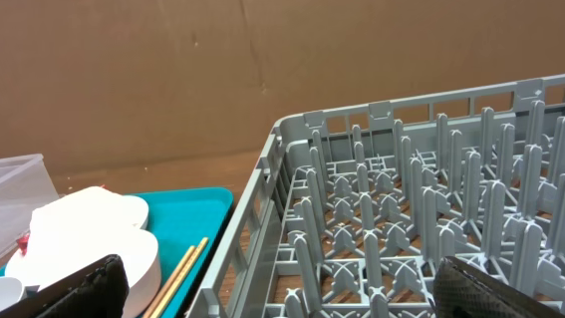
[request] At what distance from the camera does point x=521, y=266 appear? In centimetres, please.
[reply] The camera is 23.1 centimetres from point x=521, y=266.
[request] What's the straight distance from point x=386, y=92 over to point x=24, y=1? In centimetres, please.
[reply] My estimate is 69.0 centimetres.
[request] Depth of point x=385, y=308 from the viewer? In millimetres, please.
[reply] Close to 195 millimetres.
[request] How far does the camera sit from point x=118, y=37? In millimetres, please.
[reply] 595 millimetres.
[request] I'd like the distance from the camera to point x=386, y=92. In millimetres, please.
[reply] I'd estimate 561 millimetres.
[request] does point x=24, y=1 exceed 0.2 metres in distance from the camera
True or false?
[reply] True.
